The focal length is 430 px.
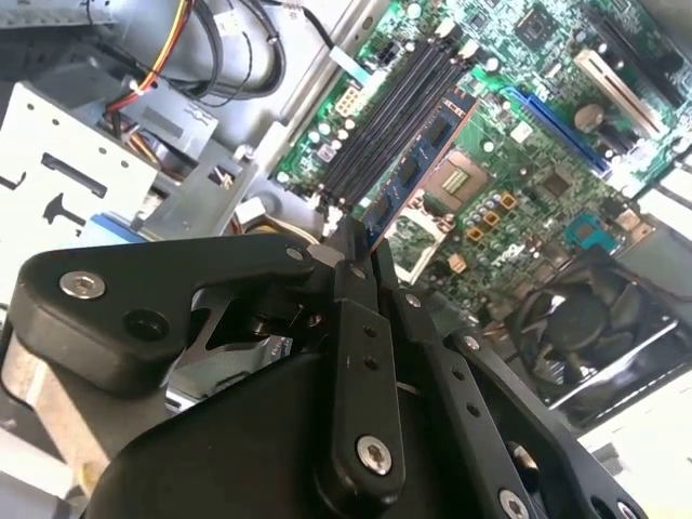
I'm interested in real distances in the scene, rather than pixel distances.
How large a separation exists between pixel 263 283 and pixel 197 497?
0.167 feet

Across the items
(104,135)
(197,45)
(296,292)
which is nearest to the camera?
(296,292)

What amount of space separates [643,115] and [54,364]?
36.6 cm

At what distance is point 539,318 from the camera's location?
0.318 m

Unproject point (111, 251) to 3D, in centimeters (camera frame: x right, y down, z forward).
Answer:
(-4.3, -0.1, 7.9)

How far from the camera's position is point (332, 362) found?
80 mm

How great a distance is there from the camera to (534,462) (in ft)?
0.293

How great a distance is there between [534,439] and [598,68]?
0.285m

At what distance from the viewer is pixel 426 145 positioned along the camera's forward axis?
14.1 cm

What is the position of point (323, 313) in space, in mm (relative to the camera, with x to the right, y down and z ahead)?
(-5, 13, 106)

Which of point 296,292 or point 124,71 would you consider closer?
point 296,292

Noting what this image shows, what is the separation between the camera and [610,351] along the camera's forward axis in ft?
0.841

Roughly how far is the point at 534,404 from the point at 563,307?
23.4cm

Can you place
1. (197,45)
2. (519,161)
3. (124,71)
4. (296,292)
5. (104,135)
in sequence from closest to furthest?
(296,292) → (104,135) → (124,71) → (197,45) → (519,161)

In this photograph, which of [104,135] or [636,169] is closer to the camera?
[104,135]

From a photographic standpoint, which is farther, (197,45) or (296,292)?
(197,45)

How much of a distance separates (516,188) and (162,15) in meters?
0.289

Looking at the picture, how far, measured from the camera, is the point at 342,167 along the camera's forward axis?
32.7 centimetres

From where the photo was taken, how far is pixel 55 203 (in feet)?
0.638

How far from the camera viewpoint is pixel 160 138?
0.943 feet

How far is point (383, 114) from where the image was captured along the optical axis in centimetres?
30.8

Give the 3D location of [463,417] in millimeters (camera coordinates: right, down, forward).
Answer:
(21, 29, 77)

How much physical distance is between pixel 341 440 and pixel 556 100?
32.1 cm
